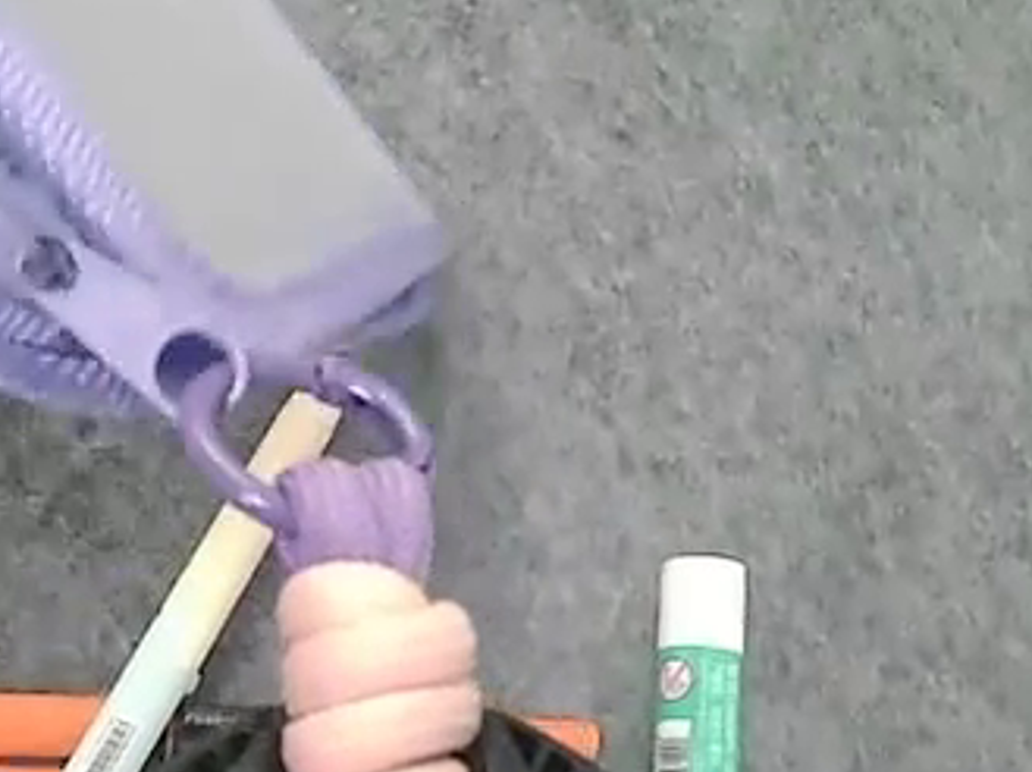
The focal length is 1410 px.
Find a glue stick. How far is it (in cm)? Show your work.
Pixel: (701, 588)
Edge pixels: (658, 717), (739, 718)
Size in the image = sqrt((739 - 658)^2 + (718 - 717)^2) = 81 px
True size ≈ 1.8 cm
Distance = focal length * true size / size in the image = 1410 * 1.8 / 81 = 31.3 cm
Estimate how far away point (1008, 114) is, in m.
0.420
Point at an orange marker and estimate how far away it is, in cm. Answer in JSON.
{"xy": [17, 735], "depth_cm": 26.5}
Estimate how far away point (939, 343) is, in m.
0.389
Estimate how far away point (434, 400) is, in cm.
32.5
